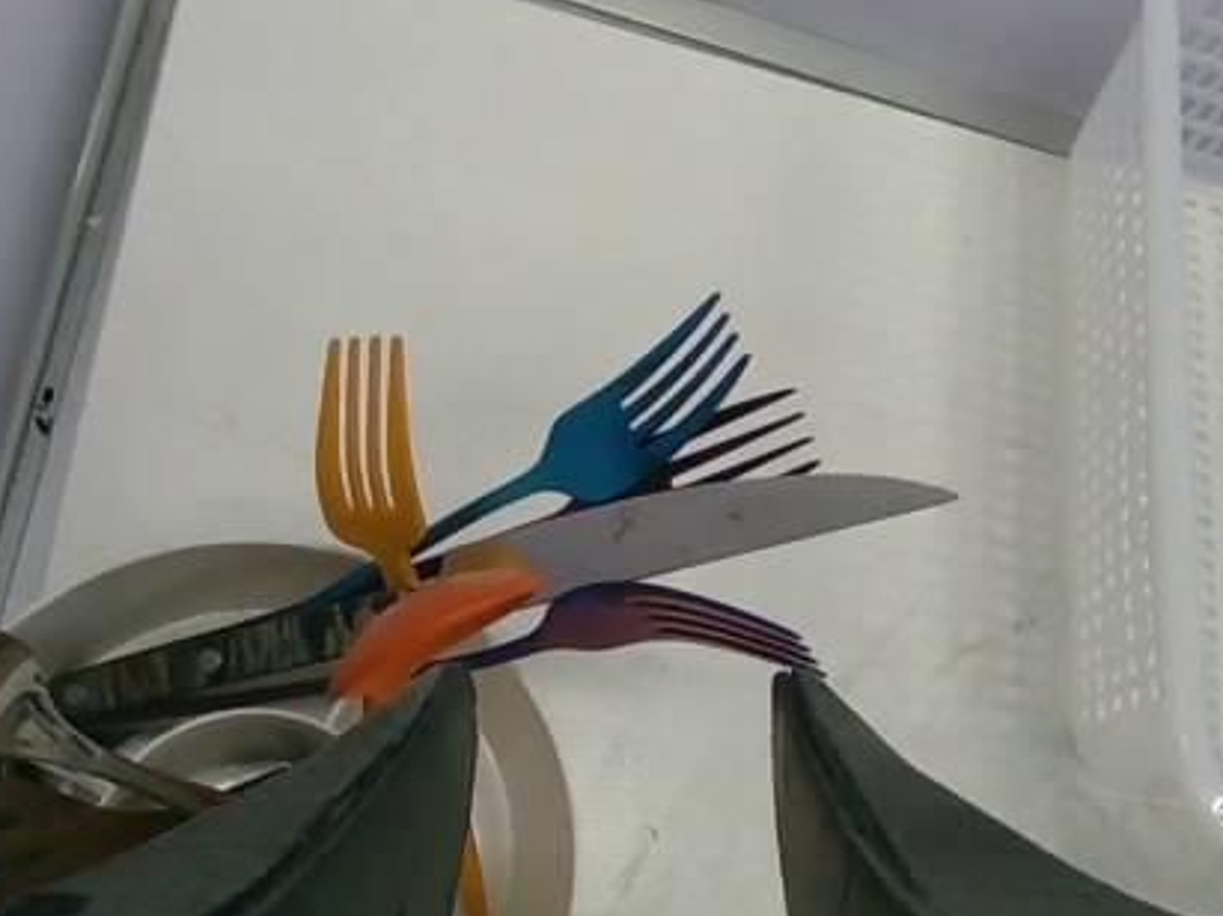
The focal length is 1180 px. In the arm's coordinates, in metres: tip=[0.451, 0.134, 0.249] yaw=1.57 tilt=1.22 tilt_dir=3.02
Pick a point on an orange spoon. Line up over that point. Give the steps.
Orange spoon: pixel (456, 605)
Where the gripper would land: (424, 832)
Gap right in the image: about -0.017 m, ignoring height (the point only appears right of the landing spot because of the viewpoint)
Gap up in the image: about 0.021 m
Image right, in the arm's axes = (cos(yaw), sin(yaw)) = (cos(1.57), sin(1.57)) = (0.001, 1.000)
Image up, in the arm's axes = (-sin(yaw), cos(yaw)) = (-1.000, 0.001)
Move = gap right * image right + gap up * image up = -0.017 * (0.001, 1.000) + 0.021 * (-1.000, 0.001) = (-0.021, -0.017) m
Target = tip + move = (0.451, 0.134) + (-0.021, -0.017) = (0.430, 0.117) m
Length of the move = sqrt((-0.021)^2 + (-0.017)^2) = 0.027 m
Lined up already (within 0.02 m)? 0.027 >= 0.02, so no
